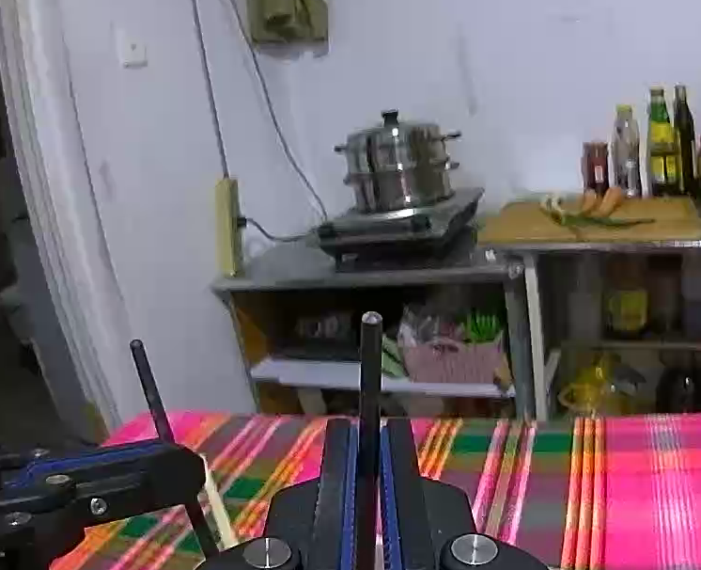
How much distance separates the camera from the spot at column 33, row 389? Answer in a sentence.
That's 2378 millimetres.
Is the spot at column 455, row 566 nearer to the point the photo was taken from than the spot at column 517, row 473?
yes
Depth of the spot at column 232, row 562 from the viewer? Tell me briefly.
Approximately 78 millimetres.
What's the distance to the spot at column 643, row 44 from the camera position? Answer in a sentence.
It's about 1175 millimetres away.
